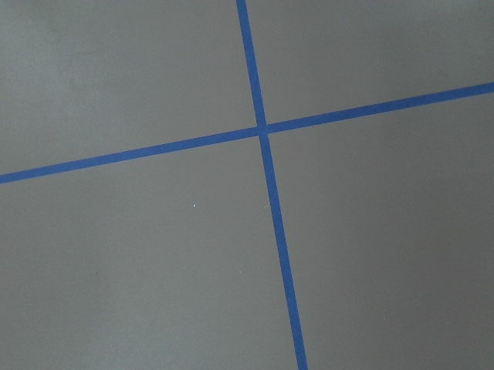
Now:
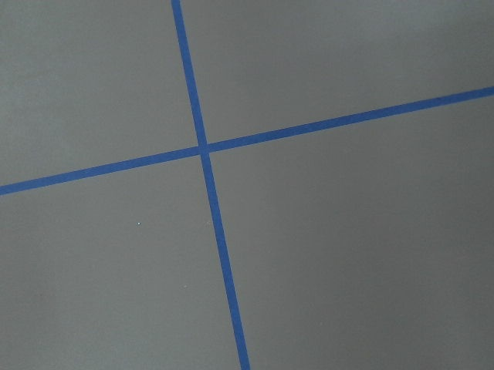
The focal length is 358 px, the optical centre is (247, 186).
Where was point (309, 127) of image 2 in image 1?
[378, 108]
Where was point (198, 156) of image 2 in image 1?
[257, 138]
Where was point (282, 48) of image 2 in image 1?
[351, 22]
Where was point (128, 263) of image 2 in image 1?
[182, 245]
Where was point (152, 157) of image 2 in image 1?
[209, 138]
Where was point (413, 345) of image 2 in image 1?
[485, 348]
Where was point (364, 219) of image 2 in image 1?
[436, 209]
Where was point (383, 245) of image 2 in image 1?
[456, 238]
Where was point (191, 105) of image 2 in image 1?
[251, 84]
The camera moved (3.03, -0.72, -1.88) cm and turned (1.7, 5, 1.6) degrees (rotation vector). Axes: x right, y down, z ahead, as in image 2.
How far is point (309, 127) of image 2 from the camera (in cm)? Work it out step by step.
Same point in image 1: (378, 108)
Lens distortion: small
With the camera's turn undone = (378, 108) rotated by (-1.7, -5, -1.6) degrees = (341, 118)
Parallax in x = 341 - 309 = 32 px
Pixels from centre = 341 - 247 = 94 px
Depth = (focal length * move right - pixels from centre * move ahead) / parallax = (358 * 3.03 - 94 * (-1.88)) / 32 = (1084.74 - (-176.72)) / 32 = 1261.46 / 32 = 39.4 cm
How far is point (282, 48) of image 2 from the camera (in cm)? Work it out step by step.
Same point in image 1: (351, 22)
Lens distortion: small
With the camera's turn undone = (351, 22) rotated by (-1.7, -5, -1.6) degrees = (312, 36)
Parallax in x = 312 - 282 = 30 px
Pixels from centre = 312 - 247 = 65 px
Depth = (focal length * move right - pixels from centre * move ahead) / parallax = (358 * 3.03 - 65 * (-1.88)) / 30 = (1084.74 - (-122.2)) / 30 = 1206.94 / 30 = 40.2 cm
